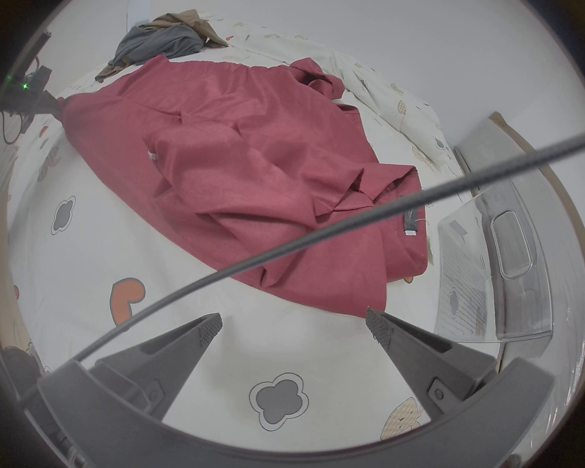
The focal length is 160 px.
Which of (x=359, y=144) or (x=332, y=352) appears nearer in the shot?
(x=332, y=352)

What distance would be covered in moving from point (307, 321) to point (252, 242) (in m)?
0.07

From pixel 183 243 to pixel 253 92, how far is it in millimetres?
253

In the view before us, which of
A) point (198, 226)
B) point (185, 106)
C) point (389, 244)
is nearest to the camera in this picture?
point (198, 226)

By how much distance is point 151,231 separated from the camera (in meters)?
0.10

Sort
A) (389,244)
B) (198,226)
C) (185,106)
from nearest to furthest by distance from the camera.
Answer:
(198,226) < (389,244) < (185,106)

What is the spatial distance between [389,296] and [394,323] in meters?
0.09

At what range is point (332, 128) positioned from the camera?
206 millimetres

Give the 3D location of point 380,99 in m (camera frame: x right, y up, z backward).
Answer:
(0.241, 0.369, -0.332)

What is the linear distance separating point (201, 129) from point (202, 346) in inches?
5.47

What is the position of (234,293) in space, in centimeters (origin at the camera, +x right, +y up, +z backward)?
(-4.1, -4.3, -10.8)

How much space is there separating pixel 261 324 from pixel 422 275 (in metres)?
0.20

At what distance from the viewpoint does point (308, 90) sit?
0.733 feet

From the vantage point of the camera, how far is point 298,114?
20.3 centimetres

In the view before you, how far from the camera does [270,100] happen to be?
0.20 m

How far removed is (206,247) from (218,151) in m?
0.06

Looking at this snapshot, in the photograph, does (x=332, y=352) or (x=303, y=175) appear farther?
(x=303, y=175)

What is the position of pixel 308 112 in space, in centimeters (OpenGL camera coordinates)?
(2.4, 18.1, -20.7)

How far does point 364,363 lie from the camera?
111 millimetres

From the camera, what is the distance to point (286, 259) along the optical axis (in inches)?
4.18

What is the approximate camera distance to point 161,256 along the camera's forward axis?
101 millimetres

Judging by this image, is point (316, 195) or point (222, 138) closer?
point (222, 138)

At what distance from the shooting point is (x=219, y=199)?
8.9cm
